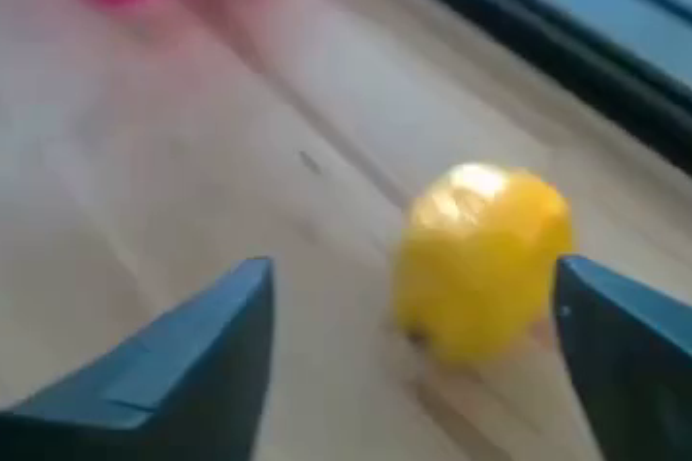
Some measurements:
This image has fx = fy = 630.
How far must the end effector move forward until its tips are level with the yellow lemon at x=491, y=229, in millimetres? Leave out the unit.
60
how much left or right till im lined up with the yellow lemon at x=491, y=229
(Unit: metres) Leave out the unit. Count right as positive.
0.023
